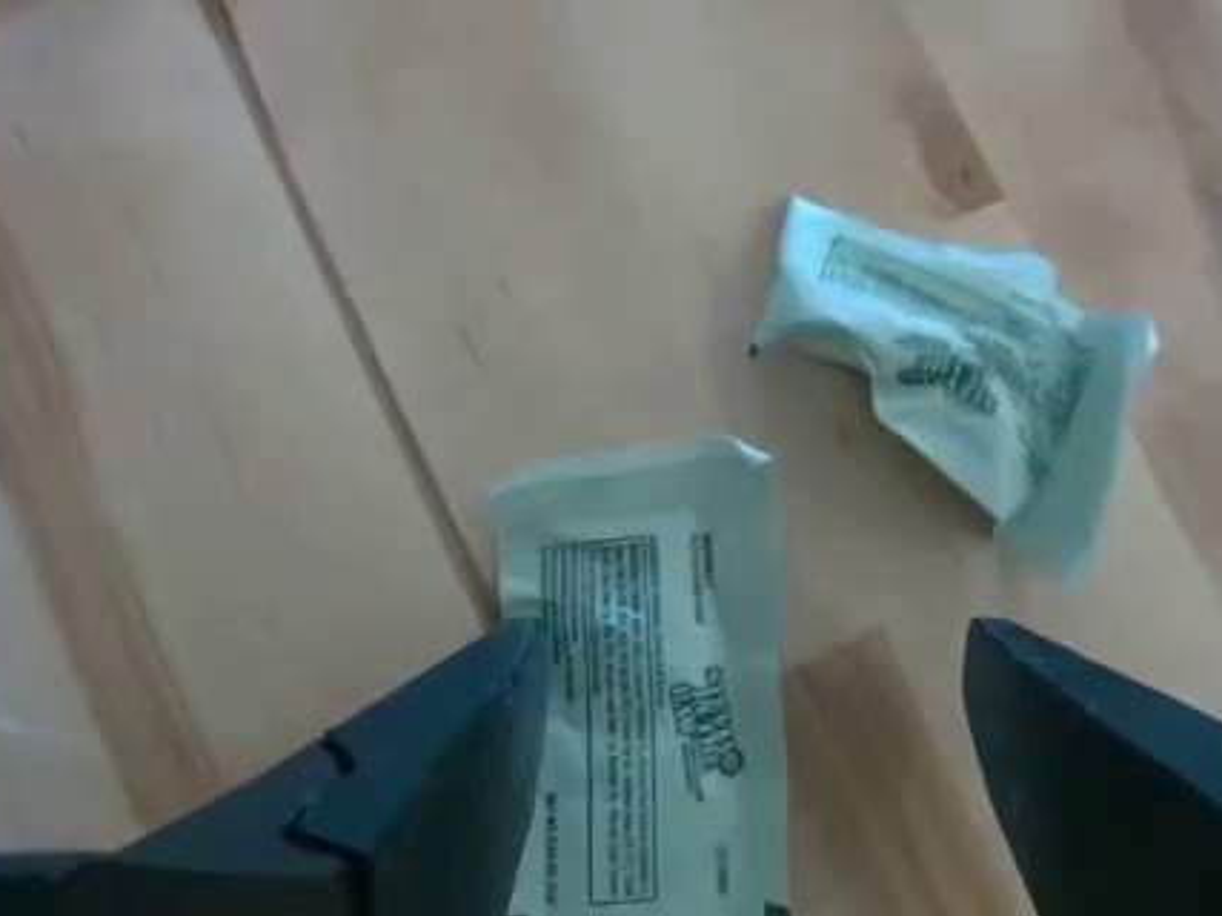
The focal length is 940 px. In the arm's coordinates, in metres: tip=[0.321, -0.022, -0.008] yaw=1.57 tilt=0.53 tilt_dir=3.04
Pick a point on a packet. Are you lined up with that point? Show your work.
Packet: pixel (642, 530)
Where the gripper would land: (776, 673)
Offset right in the picture: about -0.016 m
Offset up in the picture: about 0.016 m
Picture right, in the arm's axes = (cos(yaw), sin(yaw)) = (cos(1.57), sin(1.57)) = (0.001, 1.000)
Picture up, in the arm's axes = (-sin(yaw), cos(yaw)) = (-1.000, 0.001)
Move = offset right * picture right + offset up * picture up = -0.016 * (0.001, 1.000) + 0.016 * (-1.000, 0.001) = (-0.016, -0.016) m
New position = tip + move = (0.321, -0.022) + (-0.016, -0.016) = (0.305, -0.038) m
Distance to move = sqrt((-0.016)^2 + (-0.016)^2) = 0.023 m
Lined up (within 0.02 m)? 0.023 >= 0.02, so no
